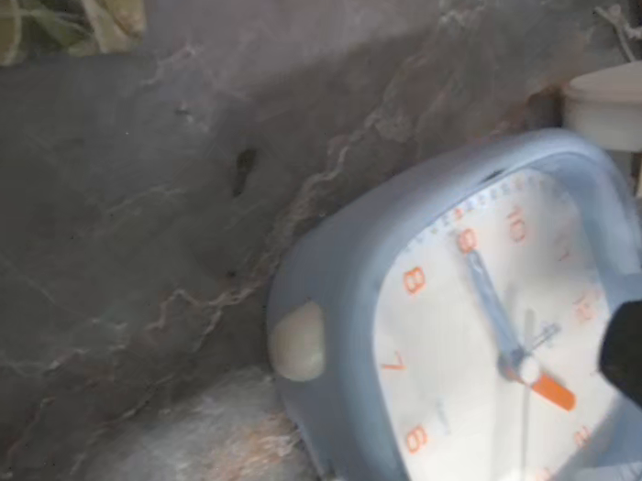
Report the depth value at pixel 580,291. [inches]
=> About 5.8 in
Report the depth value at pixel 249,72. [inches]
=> About 5.5 in
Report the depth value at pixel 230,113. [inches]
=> About 5.4 in
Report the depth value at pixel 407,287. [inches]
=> About 4.9 in
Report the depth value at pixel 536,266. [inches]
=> About 5.5 in
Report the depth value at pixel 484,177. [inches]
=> About 4.9 in
